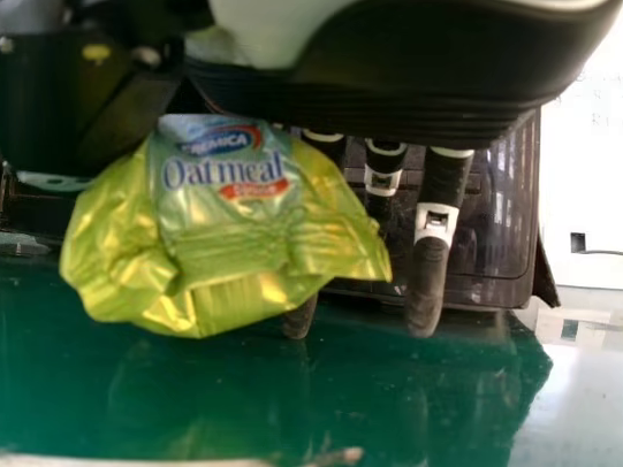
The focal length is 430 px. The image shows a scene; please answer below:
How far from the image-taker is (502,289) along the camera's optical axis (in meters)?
0.17

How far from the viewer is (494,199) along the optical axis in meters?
0.18

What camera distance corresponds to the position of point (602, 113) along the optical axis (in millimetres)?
511

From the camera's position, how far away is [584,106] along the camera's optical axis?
1.731ft

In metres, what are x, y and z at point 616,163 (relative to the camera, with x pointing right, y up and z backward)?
(0.414, 0.099, -0.492)

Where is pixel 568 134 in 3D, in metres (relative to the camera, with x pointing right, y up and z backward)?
(0.363, 0.146, -0.536)

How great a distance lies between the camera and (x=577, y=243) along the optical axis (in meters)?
0.51

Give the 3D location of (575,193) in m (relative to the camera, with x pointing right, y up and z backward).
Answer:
(0.360, 0.056, -0.519)

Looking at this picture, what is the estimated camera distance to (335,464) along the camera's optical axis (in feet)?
0.21

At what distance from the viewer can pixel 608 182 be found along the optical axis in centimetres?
49.5

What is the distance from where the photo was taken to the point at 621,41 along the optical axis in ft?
1.65

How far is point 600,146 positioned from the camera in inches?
19.98
